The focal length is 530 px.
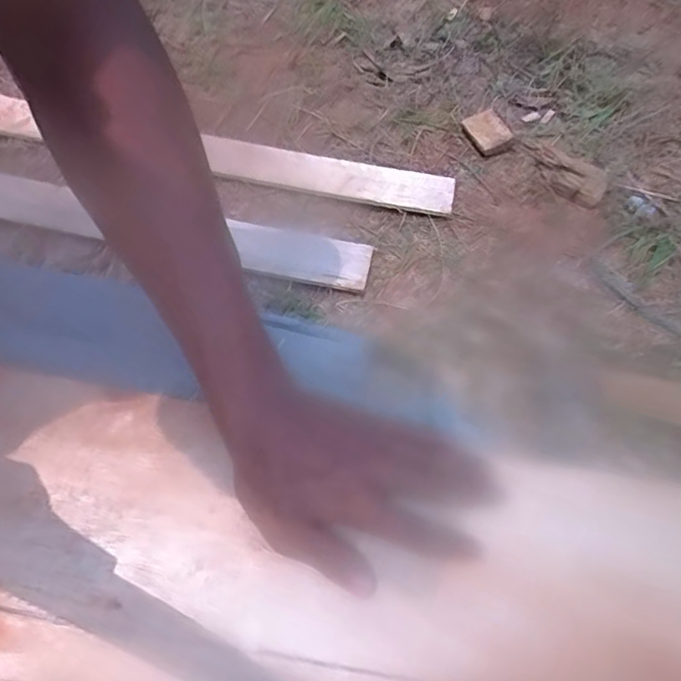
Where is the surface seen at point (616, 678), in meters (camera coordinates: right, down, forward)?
(0.165, 0.202, 0.318)

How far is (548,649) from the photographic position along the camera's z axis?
1.052ft

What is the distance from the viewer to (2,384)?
38.9 centimetres

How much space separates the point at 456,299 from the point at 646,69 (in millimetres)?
682

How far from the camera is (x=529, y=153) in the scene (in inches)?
34.90

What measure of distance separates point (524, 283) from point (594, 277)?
0.336ft

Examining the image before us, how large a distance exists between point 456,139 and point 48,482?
30.89 inches

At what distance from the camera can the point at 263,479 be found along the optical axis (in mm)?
321

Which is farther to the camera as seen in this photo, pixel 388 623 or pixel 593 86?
pixel 593 86

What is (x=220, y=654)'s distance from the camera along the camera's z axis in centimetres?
31.0

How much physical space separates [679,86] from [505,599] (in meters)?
1.055

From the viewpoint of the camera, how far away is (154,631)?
1.025 feet

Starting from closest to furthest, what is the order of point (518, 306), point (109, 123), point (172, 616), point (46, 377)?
point (109, 123) → point (172, 616) → point (46, 377) → point (518, 306)

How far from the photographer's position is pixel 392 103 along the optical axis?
0.914 metres

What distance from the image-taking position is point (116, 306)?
0.436 meters

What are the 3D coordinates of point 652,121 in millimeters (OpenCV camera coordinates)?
(550, -385, 937)

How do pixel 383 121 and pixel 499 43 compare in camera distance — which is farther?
pixel 499 43

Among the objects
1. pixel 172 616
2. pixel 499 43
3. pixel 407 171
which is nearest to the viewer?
pixel 172 616

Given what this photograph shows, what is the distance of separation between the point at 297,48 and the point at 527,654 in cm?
103.6

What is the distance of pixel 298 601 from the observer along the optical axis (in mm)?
324

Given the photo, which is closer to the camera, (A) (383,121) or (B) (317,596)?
(B) (317,596)

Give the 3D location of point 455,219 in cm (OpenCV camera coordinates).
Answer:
(17.1, -18.0, 79.1)

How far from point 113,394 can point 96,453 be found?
47 mm
